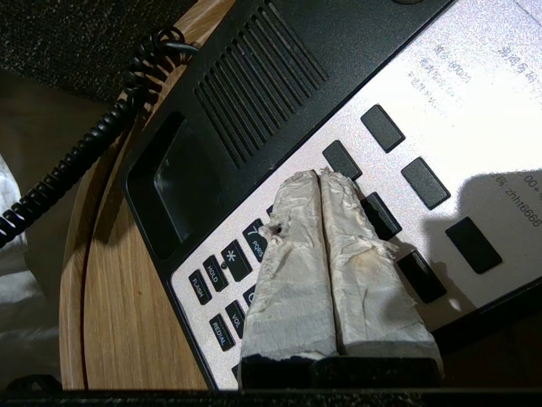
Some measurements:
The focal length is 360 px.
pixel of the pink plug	Not in frame.
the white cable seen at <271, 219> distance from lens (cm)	Not found.
